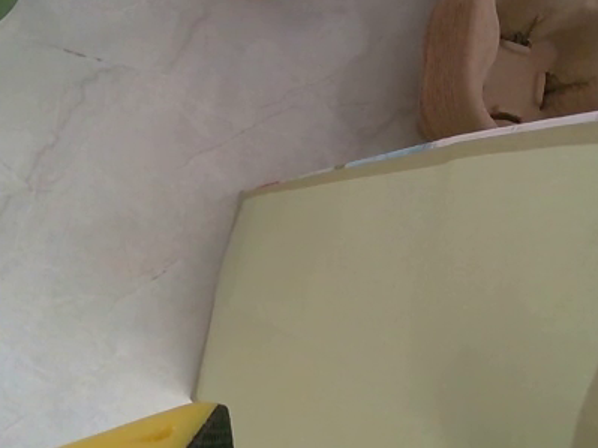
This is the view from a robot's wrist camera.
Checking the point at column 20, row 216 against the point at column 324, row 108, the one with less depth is the point at column 20, row 216.
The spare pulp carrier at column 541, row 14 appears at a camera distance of 11.6 inches.
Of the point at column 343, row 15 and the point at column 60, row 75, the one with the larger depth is the point at column 343, row 15.
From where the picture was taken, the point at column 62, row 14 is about 11.5 inches away.
